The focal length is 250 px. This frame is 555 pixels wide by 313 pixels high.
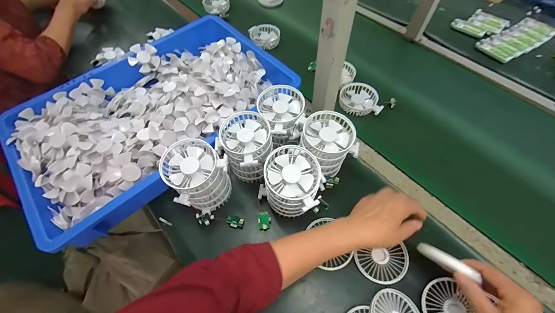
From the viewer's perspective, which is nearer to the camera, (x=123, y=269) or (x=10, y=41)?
(x=10, y=41)

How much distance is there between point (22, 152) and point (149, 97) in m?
0.256

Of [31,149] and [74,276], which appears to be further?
[74,276]

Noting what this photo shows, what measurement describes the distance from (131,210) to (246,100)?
32.4 centimetres

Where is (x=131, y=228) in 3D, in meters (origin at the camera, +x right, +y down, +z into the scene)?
(-0.572, 0.281, 0.985)

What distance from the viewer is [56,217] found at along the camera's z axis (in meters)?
0.450

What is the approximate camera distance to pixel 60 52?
2.379ft

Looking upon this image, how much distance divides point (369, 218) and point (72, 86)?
2.332ft

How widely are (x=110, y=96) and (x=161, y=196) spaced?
12.75 inches

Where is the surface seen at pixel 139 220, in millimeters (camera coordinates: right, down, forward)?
(-546, 253, 994)

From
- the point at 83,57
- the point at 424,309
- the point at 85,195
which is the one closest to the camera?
the point at 424,309

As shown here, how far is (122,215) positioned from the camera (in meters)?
0.473

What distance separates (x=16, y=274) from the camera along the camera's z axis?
1421 millimetres

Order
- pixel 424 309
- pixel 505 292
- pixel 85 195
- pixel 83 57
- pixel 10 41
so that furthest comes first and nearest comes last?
pixel 83 57 > pixel 10 41 > pixel 85 195 > pixel 424 309 > pixel 505 292

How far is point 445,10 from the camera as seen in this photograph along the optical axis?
832 millimetres

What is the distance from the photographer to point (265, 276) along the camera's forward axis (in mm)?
343

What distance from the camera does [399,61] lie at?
805 mm

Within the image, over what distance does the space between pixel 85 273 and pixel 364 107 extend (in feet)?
3.489

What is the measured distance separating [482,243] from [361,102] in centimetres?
36.8

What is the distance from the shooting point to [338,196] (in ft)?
1.548

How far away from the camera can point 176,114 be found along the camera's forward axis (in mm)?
525

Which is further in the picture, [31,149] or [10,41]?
[10,41]

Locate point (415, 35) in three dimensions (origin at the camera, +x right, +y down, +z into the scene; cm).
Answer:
(41.1, -35.9, 74.6)
